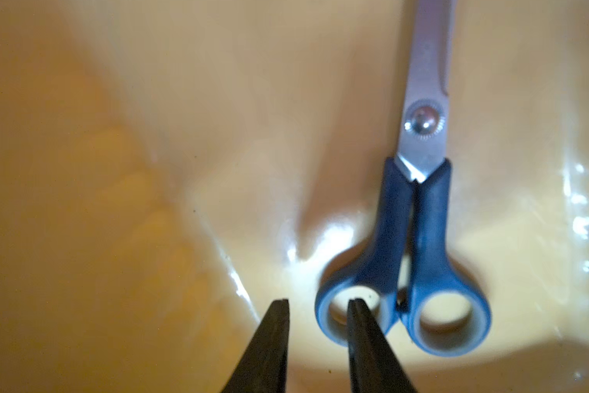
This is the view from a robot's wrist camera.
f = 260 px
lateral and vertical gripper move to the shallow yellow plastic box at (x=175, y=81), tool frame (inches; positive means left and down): 2.0, -2.8
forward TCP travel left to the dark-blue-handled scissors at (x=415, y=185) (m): 0.017
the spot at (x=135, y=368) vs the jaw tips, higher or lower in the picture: lower
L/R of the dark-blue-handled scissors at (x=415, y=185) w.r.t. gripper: right
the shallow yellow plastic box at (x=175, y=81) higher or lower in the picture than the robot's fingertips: higher
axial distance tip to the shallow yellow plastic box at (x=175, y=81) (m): 0.032
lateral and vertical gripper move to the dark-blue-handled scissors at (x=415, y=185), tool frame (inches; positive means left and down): -1.4, -1.7
